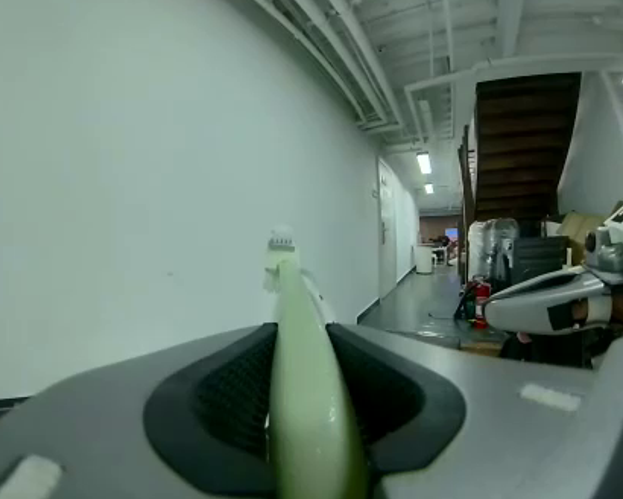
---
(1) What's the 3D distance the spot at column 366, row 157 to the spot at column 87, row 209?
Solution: About 2.599 metres
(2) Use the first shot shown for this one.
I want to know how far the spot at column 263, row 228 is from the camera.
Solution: About 1.101 metres
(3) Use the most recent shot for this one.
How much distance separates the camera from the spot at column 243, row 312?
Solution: About 1.005 metres
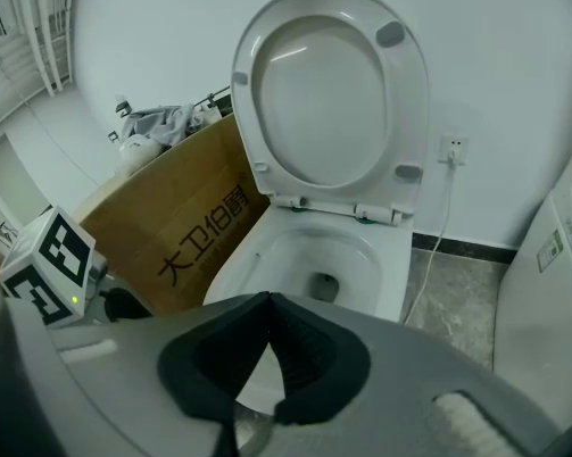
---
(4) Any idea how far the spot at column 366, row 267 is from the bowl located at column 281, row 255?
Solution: About 0.214 metres
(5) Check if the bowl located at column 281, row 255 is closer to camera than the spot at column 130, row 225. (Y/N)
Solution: N
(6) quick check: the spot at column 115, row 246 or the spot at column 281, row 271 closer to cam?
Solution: The spot at column 115, row 246
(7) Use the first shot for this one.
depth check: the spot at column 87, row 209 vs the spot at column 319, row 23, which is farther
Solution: The spot at column 319, row 23
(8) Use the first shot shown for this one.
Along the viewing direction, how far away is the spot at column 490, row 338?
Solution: About 1.617 metres
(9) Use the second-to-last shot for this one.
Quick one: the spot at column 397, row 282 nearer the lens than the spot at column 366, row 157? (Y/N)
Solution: N
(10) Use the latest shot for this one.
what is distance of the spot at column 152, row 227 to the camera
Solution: About 0.313 metres
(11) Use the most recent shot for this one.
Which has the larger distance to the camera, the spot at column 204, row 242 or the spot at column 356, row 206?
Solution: The spot at column 204, row 242
